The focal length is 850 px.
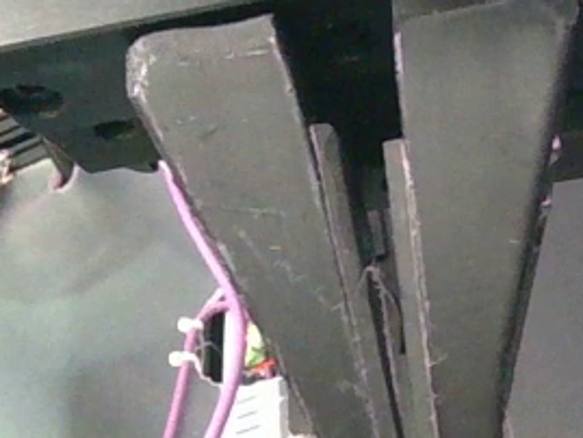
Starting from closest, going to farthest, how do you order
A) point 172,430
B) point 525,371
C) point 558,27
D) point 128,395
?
point 558,27
point 525,371
point 172,430
point 128,395

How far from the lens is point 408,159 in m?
0.093

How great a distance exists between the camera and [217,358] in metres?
0.556

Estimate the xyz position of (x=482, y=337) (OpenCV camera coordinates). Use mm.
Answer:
(21, 13, 92)

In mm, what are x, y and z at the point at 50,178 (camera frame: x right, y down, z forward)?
(-215, -34, 811)

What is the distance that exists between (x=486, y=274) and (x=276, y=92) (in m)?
0.030

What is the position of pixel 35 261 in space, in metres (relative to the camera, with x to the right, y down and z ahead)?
(-0.208, 0.037, 0.731)

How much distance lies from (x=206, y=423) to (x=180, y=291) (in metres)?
0.124

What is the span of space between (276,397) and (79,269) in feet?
0.827

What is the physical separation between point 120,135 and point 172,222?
555 millimetres

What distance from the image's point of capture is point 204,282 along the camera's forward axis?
0.613m

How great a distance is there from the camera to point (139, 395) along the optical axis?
564 mm

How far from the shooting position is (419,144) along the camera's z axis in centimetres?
9.3

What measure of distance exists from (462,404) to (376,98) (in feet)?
0.154

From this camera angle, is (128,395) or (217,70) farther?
(128,395)

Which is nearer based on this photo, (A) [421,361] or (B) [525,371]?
(A) [421,361]

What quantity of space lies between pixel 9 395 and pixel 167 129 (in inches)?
22.75

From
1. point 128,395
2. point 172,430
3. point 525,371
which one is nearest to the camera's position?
point 525,371

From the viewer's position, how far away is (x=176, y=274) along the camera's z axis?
0.633 m

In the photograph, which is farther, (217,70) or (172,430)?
(172,430)

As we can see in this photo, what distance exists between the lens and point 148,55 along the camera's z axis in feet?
0.325

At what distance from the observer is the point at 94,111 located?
0.393ft

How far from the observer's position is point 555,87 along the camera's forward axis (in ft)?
0.296
